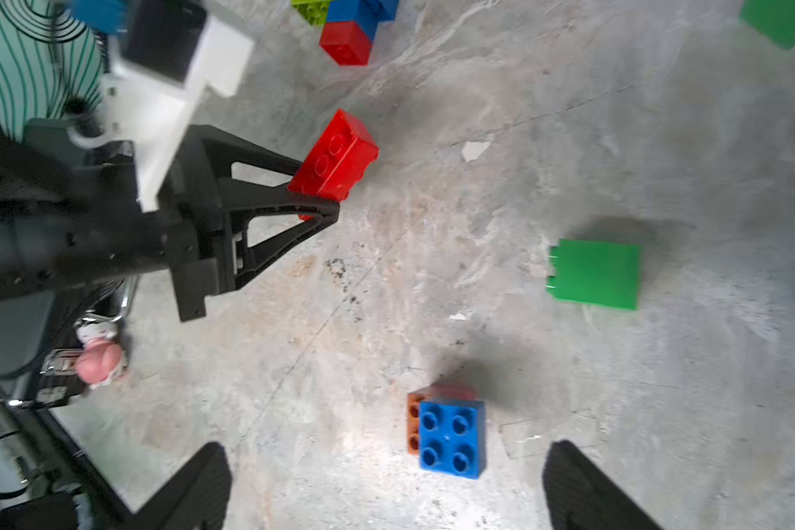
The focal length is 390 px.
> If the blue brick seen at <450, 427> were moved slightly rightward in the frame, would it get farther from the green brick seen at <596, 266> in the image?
no
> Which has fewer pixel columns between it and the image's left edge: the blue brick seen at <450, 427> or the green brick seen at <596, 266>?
the blue brick
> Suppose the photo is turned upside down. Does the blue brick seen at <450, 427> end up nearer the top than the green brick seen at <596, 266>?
yes
